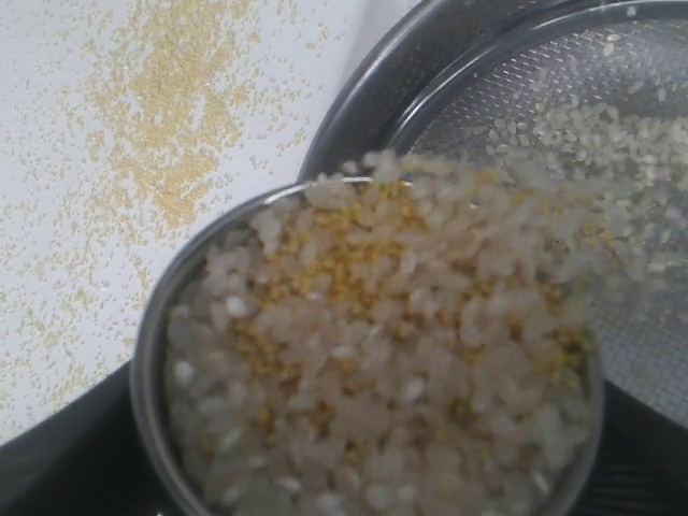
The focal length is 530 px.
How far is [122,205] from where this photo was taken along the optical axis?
316mm

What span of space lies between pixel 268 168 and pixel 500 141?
0.117 meters

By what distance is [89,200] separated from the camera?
13.04 inches

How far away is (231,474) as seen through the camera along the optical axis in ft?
0.221

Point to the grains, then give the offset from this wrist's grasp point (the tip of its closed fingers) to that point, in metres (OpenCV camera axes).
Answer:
(376, 366), offset (0.003, -0.013, -0.043)

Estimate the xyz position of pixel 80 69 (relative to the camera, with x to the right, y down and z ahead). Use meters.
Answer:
(-0.173, -0.109, 0.352)

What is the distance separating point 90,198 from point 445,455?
1.032ft

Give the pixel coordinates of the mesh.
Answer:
[645, 312]

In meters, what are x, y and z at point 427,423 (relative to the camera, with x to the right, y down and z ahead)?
(0.012, 0.026, 0.074)

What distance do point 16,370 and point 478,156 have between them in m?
0.325

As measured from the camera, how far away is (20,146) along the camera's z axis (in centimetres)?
37.5

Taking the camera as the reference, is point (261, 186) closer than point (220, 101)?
Yes

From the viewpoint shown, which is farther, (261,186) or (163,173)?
(163,173)

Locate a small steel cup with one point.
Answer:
(151,355)

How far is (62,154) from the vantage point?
13.80 inches

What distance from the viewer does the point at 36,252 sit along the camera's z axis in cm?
35.3

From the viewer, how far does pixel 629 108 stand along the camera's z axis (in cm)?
17.9

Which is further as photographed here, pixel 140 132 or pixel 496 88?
pixel 140 132

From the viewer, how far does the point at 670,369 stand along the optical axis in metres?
0.164
